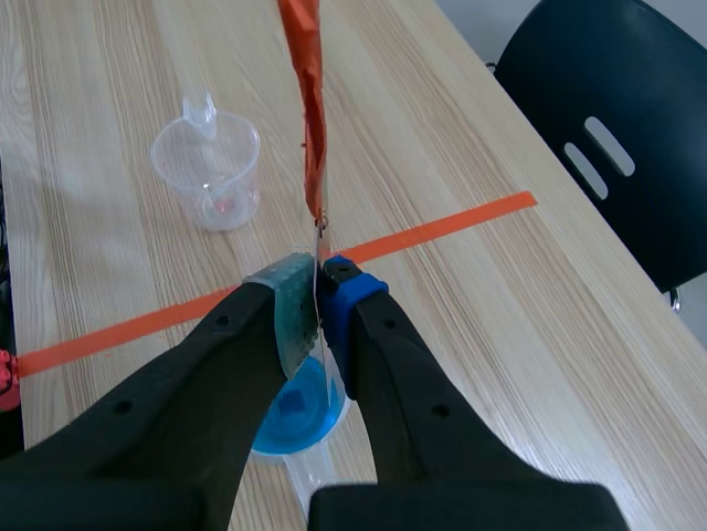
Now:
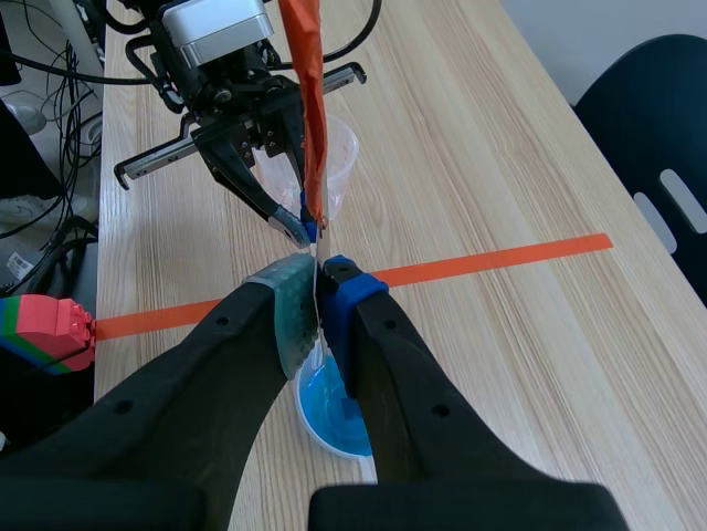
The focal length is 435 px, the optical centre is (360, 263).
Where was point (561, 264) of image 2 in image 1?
[487, 228]
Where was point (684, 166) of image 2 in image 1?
[608, 112]
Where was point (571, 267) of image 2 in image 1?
[497, 229]
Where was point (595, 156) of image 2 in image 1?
[514, 114]
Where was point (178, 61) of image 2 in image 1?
moved
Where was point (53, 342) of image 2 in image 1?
out of view
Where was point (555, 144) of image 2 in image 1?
[473, 107]
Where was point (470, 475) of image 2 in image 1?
on the gripper
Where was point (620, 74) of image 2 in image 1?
[533, 27]
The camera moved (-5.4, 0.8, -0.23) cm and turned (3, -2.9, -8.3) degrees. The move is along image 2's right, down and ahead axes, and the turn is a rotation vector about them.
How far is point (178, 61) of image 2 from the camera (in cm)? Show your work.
Match in image 1: it moved, so can't triangulate
Depth by eye ≈ 26.1 cm
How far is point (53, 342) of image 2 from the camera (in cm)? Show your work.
Match in image 1: out of view, so can't triangulate
Depth by eye ≈ 35.3 cm
